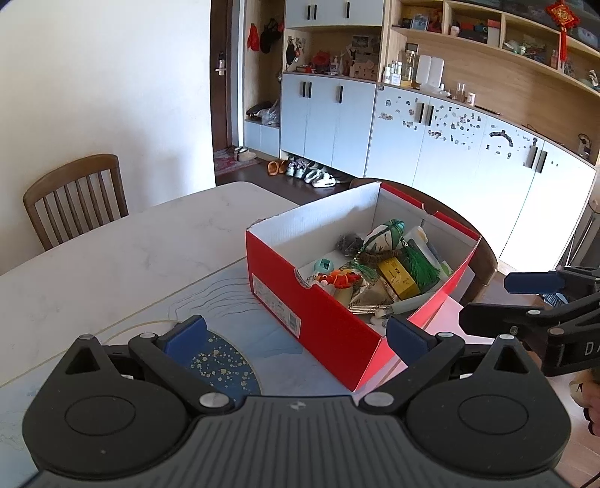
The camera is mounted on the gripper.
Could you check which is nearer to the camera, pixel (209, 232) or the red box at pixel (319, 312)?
The red box at pixel (319, 312) is nearer the lens.

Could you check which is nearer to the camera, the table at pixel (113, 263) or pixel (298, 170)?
The table at pixel (113, 263) is nearer the lens.

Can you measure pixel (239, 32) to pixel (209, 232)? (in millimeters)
Best guess: 2912 millimeters.

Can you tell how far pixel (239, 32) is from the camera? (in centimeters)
Pixel (239, 32) sits about 227.7 centimeters away.

